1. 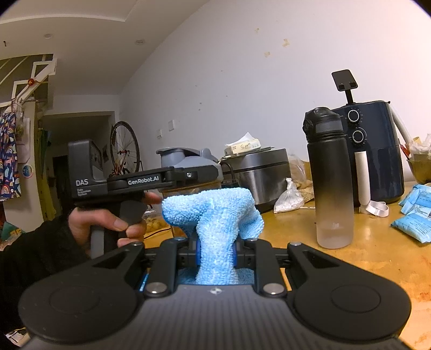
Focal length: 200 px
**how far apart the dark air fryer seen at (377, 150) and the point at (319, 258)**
21.3 in

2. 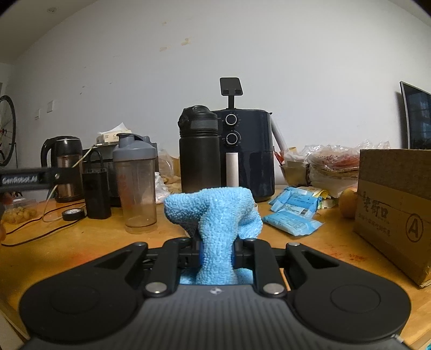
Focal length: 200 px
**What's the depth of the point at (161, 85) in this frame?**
41.3 in

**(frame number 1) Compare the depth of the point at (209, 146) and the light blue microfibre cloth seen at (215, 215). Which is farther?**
the point at (209, 146)

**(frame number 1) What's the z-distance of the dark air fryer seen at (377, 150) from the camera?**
16.1 in

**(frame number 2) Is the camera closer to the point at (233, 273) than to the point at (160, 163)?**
yes

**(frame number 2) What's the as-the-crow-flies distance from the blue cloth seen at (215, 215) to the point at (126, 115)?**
47.4 in

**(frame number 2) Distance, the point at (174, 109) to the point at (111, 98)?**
18.4 in

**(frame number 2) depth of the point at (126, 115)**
43.3 in

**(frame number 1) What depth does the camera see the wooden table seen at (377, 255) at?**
8.7 in

